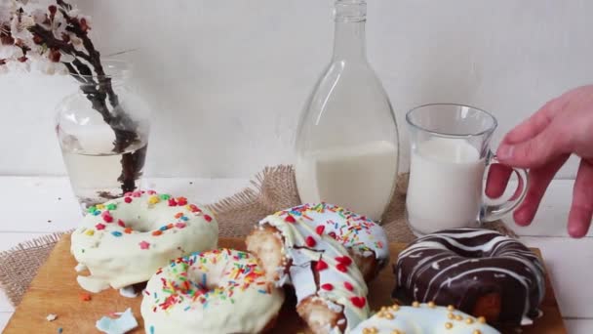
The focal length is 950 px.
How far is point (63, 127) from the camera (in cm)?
70.8
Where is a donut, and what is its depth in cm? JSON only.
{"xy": [474, 273], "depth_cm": 57.1}
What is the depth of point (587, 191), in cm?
67.0
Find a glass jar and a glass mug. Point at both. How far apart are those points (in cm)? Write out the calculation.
Glass jar: pixel (102, 135), depth ≈ 71.3 cm
Glass mug: pixel (453, 169), depth ≈ 66.1 cm
Gap in the image plane ≈ 25.6 cm
Depth gap = 71.3 − 66.1 = 5.2 cm
Straight-line distance = √(gap in the image plane² + depth gap²) = √(25.6² + 5.2²) = 26.1 cm
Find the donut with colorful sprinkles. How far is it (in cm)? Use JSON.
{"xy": [138, 237], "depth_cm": 61.9}
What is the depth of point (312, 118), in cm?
68.9
